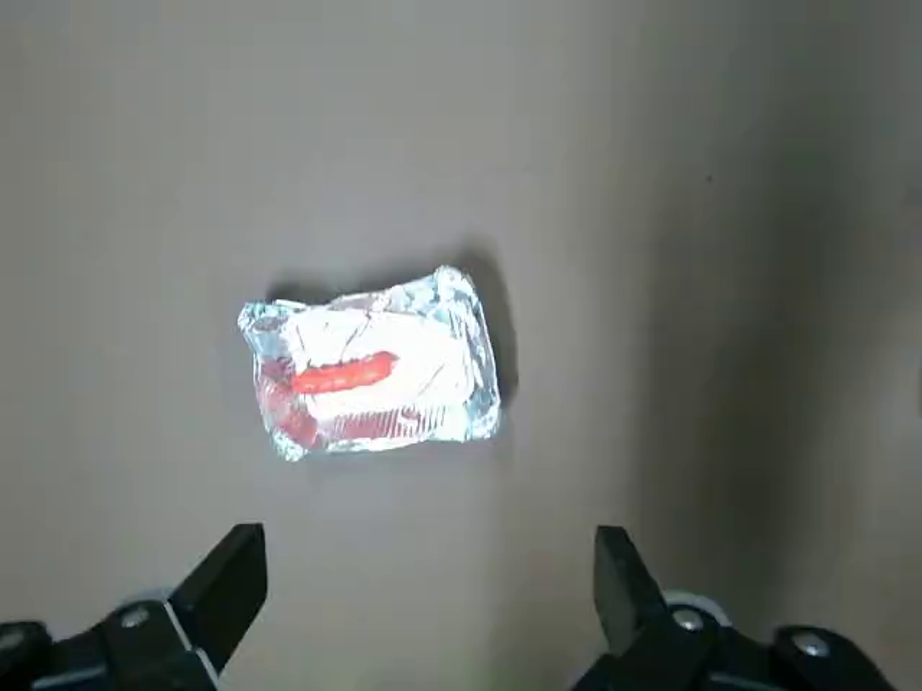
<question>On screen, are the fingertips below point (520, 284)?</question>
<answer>Yes.</answer>
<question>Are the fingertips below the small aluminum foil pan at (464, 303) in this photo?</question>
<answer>Yes.</answer>
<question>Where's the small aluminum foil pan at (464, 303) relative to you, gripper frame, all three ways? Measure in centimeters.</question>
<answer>For the tool tip to get to the small aluminum foil pan at (464, 303), move it 0.3 cm right, 5.2 cm up and 35.1 cm forward.</answer>
